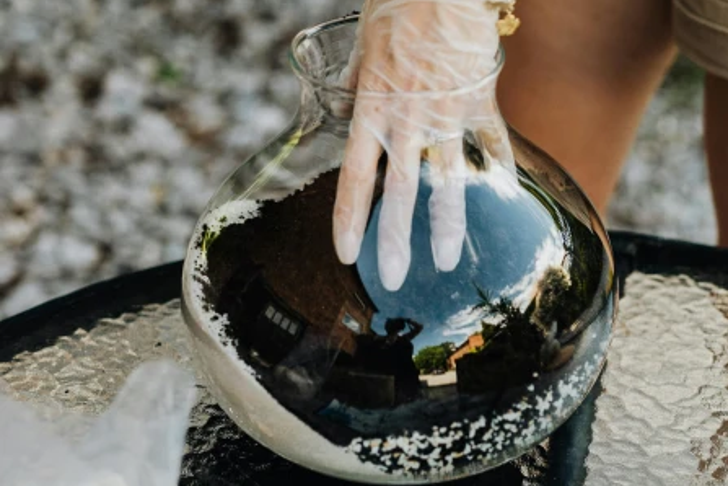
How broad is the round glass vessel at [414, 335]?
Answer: About 22.6 cm.
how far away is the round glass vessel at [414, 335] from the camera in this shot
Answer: About 111.1 cm.
